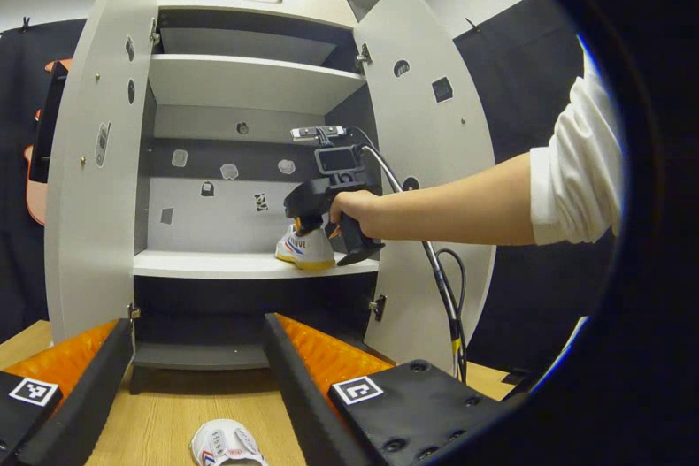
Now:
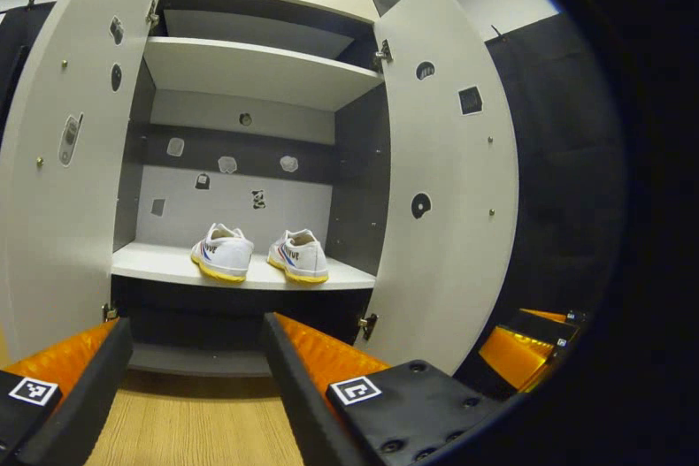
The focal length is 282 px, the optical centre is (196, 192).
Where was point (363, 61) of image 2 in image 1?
[346, 65]
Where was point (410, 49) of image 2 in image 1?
[387, 50]
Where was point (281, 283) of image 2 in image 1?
[292, 272]
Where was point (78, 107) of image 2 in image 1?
[107, 116]
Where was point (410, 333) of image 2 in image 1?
[417, 313]
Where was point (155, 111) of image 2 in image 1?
[157, 126]
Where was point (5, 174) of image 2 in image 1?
[58, 170]
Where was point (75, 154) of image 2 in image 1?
[106, 158]
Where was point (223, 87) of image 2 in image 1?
[219, 99]
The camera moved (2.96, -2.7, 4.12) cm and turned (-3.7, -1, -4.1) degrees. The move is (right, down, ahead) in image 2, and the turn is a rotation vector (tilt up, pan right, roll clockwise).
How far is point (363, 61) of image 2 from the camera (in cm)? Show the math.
Same point in image 1: (346, 65)
Lens distortion: too large to triangulate
Depth ≈ 50.2 cm
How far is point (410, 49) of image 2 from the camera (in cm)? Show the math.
Same point in image 1: (387, 50)
Lens distortion: too large to triangulate
Depth ≈ 32.4 cm
